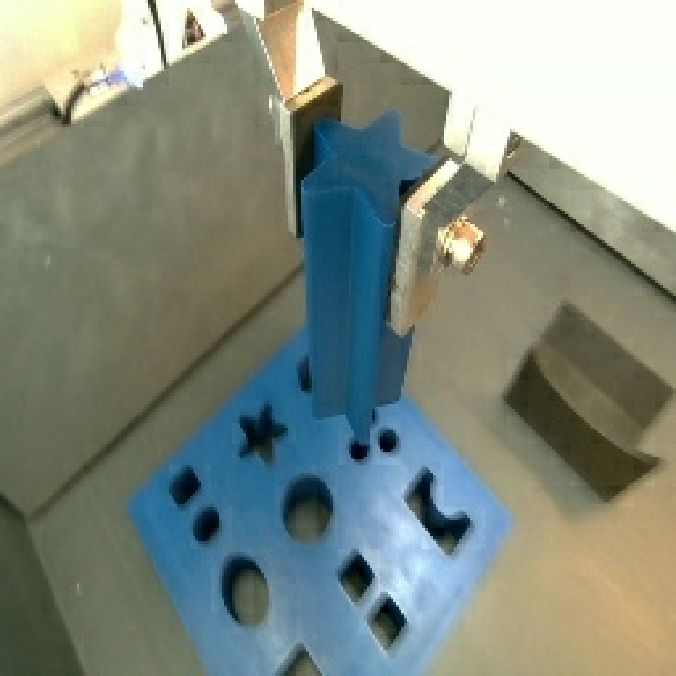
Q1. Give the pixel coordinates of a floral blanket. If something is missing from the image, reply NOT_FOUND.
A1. NOT_FOUND

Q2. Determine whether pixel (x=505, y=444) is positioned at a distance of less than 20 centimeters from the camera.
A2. nope

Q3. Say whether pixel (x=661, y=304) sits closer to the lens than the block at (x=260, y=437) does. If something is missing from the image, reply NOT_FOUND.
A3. nope

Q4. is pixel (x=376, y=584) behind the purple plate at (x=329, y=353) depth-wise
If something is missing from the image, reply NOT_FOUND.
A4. NOT_FOUND

